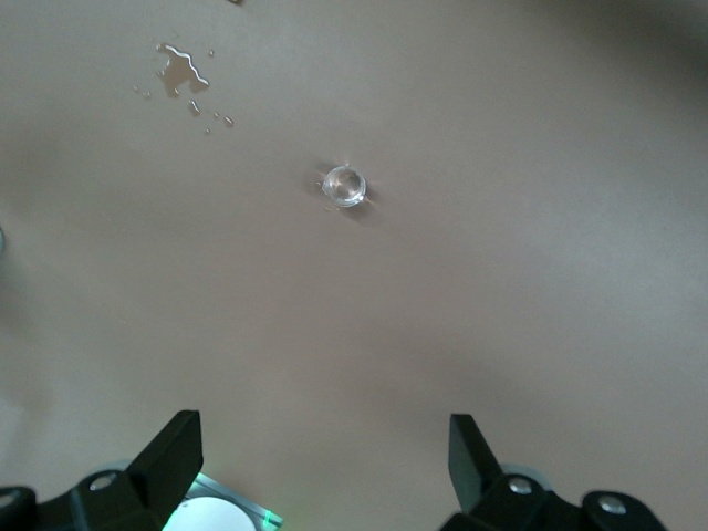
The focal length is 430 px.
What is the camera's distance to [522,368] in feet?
2.015

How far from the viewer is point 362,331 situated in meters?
0.615

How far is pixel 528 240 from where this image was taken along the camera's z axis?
576 millimetres

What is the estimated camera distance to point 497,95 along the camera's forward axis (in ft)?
1.775

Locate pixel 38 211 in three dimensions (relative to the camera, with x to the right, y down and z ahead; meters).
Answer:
(-0.454, -0.080, 0.604)

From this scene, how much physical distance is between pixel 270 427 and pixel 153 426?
0.187m

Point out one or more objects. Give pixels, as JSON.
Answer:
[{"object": "glass", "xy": [345, 187]}]

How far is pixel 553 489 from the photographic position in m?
0.651

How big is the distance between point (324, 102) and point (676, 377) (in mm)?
623

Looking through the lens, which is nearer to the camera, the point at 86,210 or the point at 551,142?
the point at 551,142

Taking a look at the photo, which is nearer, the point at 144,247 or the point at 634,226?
the point at 634,226

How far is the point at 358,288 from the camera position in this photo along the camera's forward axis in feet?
1.975

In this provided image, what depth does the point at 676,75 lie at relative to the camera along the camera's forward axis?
0.525 metres

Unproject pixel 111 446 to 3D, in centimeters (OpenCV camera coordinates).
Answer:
(-39.2, 28.5, 67.6)

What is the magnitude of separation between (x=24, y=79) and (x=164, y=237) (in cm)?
27.3

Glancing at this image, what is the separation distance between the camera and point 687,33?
20.27 inches

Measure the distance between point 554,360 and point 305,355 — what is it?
0.358 metres

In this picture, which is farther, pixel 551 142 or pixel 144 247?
pixel 144 247
